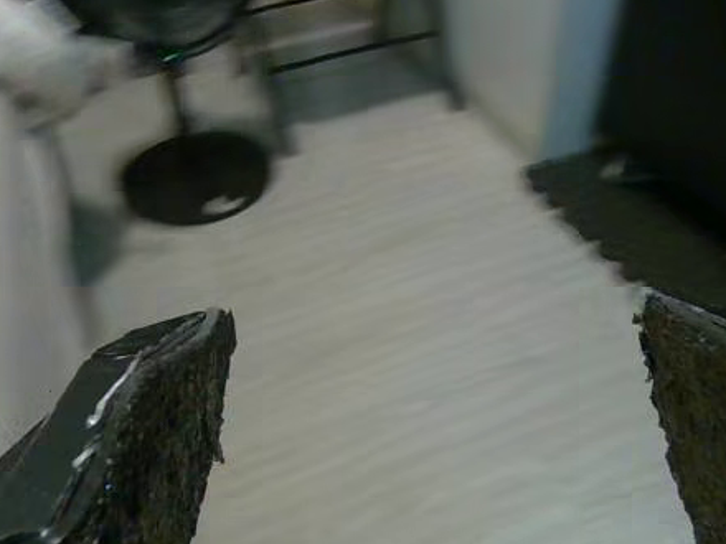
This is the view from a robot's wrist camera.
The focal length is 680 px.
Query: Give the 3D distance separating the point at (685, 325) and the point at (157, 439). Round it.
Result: Approximately 7 centimetres.
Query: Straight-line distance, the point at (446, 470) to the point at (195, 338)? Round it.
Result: Approximately 84 centimetres.
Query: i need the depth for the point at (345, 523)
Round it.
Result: Approximately 85 centimetres.
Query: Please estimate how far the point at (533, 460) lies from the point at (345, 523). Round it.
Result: Approximately 25 centimetres.
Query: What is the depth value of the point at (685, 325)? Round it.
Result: Approximately 9 centimetres.
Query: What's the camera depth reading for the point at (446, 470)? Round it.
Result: Approximately 88 centimetres.
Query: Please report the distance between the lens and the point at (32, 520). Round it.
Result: Approximately 6 centimetres.
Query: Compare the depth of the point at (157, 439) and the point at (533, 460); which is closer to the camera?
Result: The point at (157, 439).
